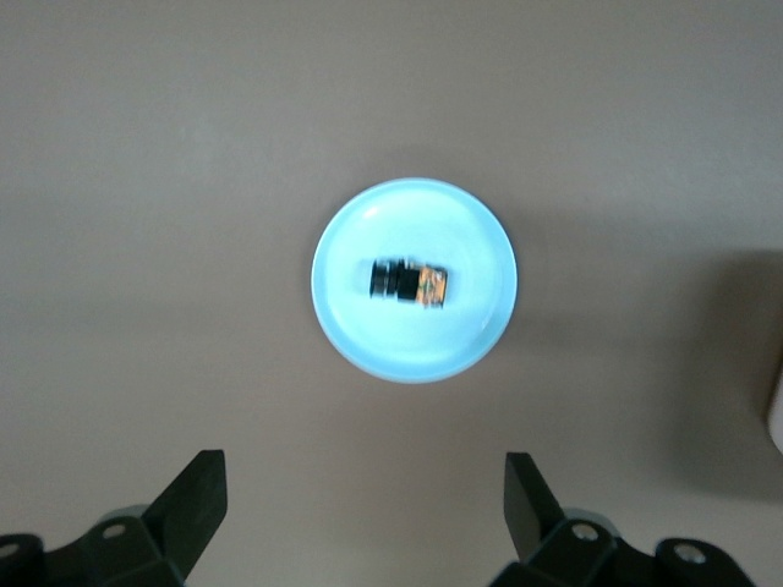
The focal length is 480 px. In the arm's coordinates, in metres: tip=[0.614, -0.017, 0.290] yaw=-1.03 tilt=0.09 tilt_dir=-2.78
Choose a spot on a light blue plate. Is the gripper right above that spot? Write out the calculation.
Light blue plate: pixel (425, 220)
Spot straight below the gripper: (389, 310)
Gap right in the image ≈ 0.034 m
Gap up in the image ≈ 0.084 m
Image right, in the arm's axes = (cos(yaw), sin(yaw)) = (cos(-1.03), sin(-1.03)) = (0.515, -0.857)
Image up, in the arm's axes = (-sin(yaw), cos(yaw)) = (0.857, 0.515)
Move = gap right · image right + gap up · image up = 0.034 · (0.515, -0.857) + 0.084 · (0.857, 0.515) = (0.089, 0.014) m
Goal = tip + move = (0.614, -0.017) + (0.089, 0.014) = (0.703, -0.003) m
Length of the move = √(0.089² + 0.014²) = 0.090 m
Lined up (within 0.02 m)? 0.090 ≥ 0.02, so no
